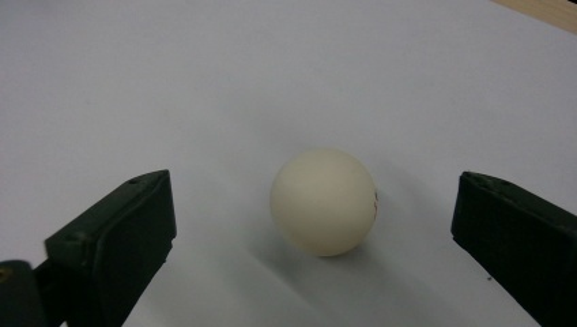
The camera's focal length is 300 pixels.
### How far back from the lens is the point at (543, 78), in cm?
It's about 17.4cm away.

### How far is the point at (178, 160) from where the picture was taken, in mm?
The camera is 139mm from the point at (178, 160).

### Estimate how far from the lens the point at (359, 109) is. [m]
I'd estimate 0.158m.

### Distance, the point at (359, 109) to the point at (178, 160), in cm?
About 9.6cm.

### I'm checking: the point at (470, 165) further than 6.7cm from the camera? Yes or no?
Yes

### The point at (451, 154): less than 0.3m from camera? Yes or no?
Yes

